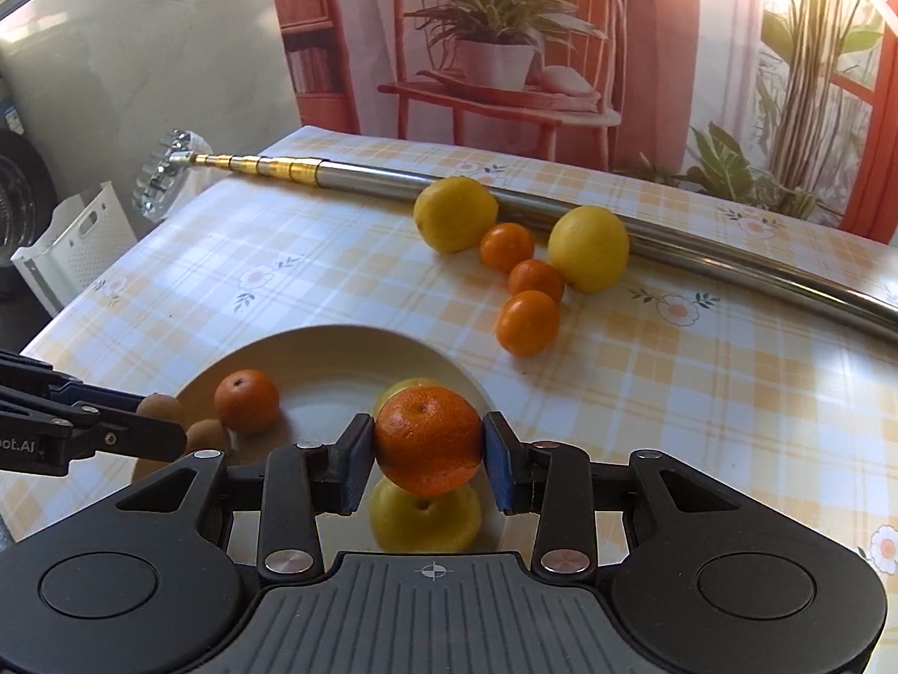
Question: Moving at the same steady speed straight from the camera, which could the gripper reach last, the green-yellow fruit at x=455, y=210 or the mandarin at x=427, y=431?
Answer: The green-yellow fruit

Question: If the white crate at x=81, y=242 were pushed sideways toward the image's nearest edge, would it go right or left?
Answer: Left

